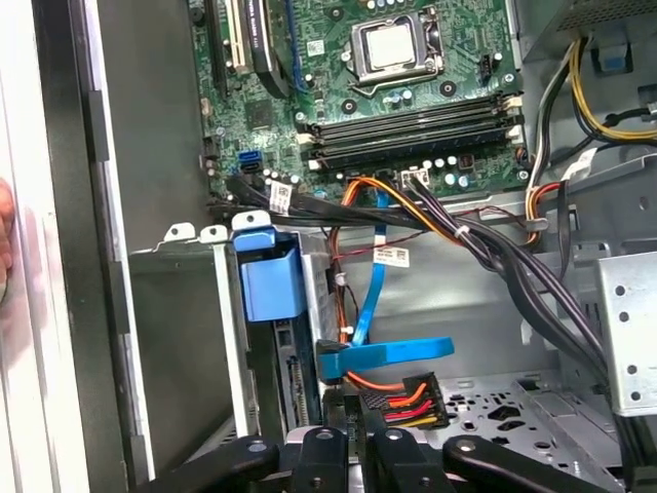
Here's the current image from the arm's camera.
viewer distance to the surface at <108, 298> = 17.3 cm
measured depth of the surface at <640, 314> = 15.2 cm
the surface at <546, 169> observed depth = 29.6 cm
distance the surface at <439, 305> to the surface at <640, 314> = 17.4 cm
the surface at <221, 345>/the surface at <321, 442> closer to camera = The surface at <321, 442>
